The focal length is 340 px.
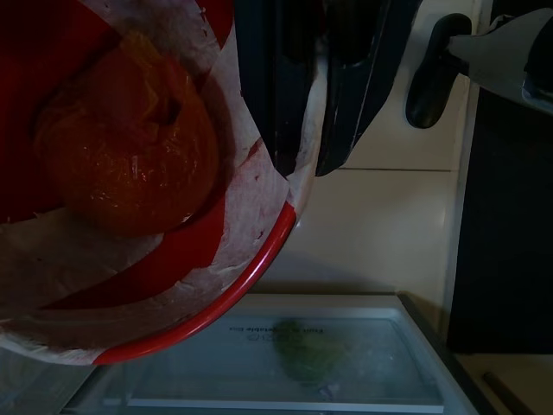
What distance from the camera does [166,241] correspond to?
0.213 m

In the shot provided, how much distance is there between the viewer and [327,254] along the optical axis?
27.39 inches

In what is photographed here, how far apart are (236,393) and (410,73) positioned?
1.964 feet

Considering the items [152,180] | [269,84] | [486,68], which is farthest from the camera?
[486,68]

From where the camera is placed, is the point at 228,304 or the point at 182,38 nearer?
the point at 228,304

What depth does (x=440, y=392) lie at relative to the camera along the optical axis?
0.452 meters

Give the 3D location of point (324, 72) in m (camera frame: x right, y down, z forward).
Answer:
(0.010, -0.028, 0.069)

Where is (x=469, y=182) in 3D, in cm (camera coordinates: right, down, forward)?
(37.4, -6.0, 65.8)

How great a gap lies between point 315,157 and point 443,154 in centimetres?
65.7

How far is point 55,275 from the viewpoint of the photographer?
19.4 cm

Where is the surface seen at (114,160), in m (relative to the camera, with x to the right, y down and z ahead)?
(-0.089, -0.029, 0.187)

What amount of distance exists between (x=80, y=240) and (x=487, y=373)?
0.876 m

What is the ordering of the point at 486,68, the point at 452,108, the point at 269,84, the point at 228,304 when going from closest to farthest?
1. the point at 269,84
2. the point at 228,304
3. the point at 486,68
4. the point at 452,108

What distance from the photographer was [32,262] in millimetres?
193

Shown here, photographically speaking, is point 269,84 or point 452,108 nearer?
point 269,84

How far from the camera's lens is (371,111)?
2.88 inches

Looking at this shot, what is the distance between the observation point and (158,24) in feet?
0.680

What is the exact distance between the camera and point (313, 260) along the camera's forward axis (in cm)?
69.9

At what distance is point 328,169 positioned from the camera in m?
0.087

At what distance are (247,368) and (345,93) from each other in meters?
0.512

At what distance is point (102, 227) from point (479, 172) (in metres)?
0.673

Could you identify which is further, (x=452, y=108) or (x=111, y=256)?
(x=452, y=108)

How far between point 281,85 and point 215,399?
0.471 meters
